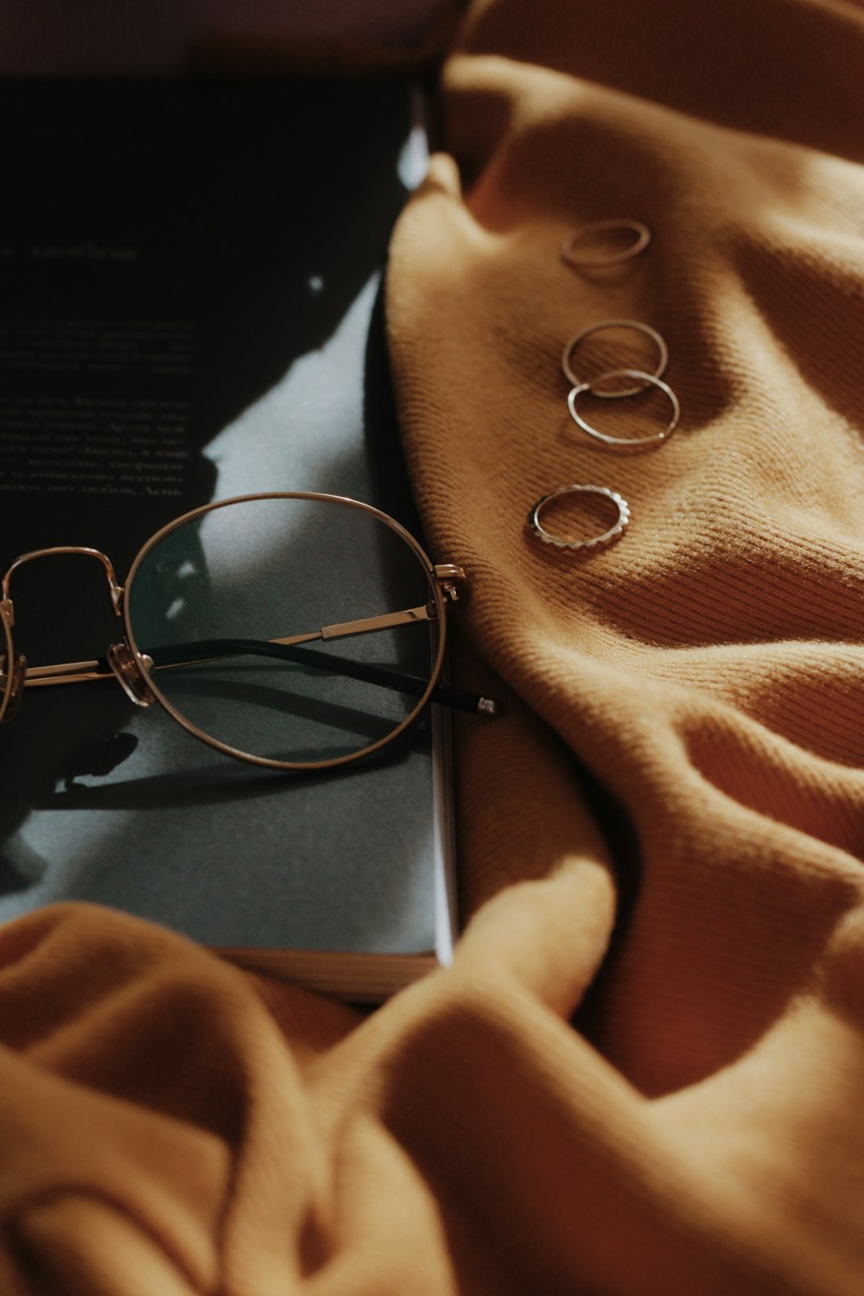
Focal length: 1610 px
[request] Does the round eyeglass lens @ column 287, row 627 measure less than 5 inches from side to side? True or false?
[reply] True.
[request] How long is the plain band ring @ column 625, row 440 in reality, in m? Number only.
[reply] 0.020
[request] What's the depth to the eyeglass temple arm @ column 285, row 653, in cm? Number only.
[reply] 26.4
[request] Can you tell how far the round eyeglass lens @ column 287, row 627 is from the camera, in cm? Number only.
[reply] 26.7
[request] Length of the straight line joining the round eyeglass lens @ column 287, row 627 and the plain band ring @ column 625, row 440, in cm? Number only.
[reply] 6.9
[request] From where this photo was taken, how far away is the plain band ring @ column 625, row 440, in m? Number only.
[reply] 0.284
